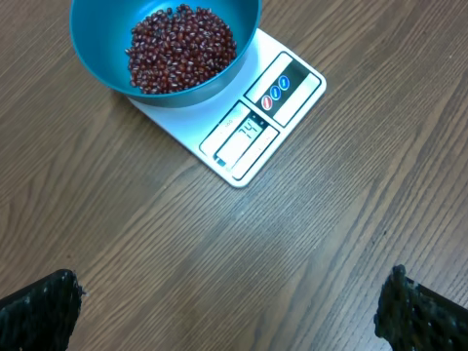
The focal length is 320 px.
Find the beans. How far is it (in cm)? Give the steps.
Pixel: (180, 48)
Edge pixels: (128, 61), (232, 34)
Size in pixels = √((232 − 128)² + (61 − 34)²) = 107 px
Physical size ≈ 11.1 cm
Depth = focal length × physical size / size in pixels = 320 × 11.1 / 107 = 33.2 cm
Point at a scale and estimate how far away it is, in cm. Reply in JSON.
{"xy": [256, 123], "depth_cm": 32.9}
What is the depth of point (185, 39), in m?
0.319
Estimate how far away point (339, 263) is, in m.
0.313
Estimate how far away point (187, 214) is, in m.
0.334
